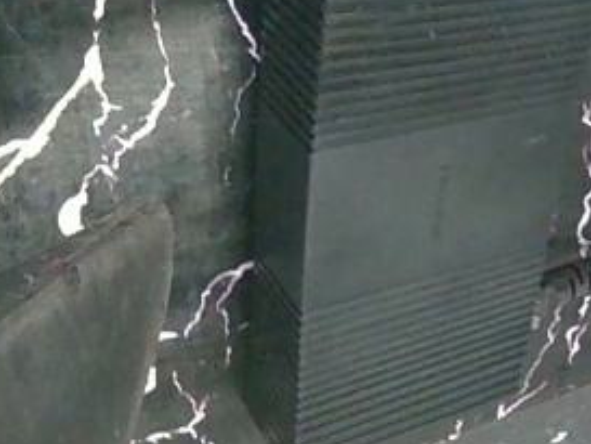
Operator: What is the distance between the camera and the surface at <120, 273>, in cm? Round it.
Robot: About 14 centimeters.
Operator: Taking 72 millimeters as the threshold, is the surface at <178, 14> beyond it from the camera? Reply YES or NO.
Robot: YES.
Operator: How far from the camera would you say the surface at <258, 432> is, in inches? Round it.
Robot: About 10 inches.
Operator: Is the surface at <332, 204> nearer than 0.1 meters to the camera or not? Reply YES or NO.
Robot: NO.
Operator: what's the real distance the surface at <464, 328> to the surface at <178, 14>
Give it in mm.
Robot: About 102 millimeters.
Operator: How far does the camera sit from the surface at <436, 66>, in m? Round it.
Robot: About 0.18 meters.
